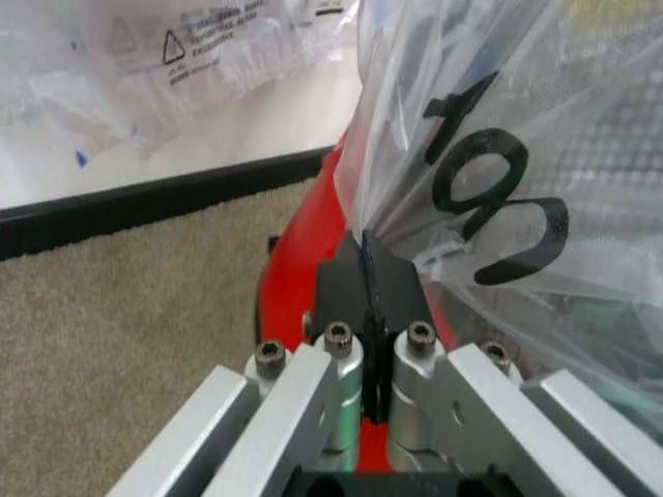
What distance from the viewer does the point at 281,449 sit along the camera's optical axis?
0.198 feet

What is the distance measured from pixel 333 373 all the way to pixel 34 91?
0.212 m

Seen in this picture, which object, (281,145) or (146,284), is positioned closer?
(146,284)

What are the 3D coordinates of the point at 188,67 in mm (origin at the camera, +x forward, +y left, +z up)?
(257, 109, 105)

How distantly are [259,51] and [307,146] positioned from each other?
0.781 ft

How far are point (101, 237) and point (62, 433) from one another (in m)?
0.172

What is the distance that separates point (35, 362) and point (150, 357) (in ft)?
0.326

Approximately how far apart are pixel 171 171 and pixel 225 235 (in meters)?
0.098

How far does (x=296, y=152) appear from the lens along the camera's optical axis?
1.776ft

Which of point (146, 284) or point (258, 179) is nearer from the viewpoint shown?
point (146, 284)

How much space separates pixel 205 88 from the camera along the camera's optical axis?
0.275 m

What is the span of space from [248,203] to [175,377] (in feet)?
0.738

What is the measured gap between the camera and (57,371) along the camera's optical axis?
32.7 centimetres

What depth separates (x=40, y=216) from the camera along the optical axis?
0.347m

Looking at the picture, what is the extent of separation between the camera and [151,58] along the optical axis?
231 millimetres

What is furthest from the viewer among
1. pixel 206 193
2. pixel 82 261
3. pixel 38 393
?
pixel 206 193

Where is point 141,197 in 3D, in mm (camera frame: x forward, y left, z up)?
(406, 229, 48)

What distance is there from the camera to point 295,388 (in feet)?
0.240

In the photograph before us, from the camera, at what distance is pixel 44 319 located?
0.344 meters

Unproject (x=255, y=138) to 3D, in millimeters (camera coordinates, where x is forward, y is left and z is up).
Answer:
(467, 103, 117)

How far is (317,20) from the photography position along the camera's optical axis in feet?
1.176

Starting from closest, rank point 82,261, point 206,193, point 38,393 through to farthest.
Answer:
1. point 38,393
2. point 82,261
3. point 206,193

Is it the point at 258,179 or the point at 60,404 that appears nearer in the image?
the point at 60,404
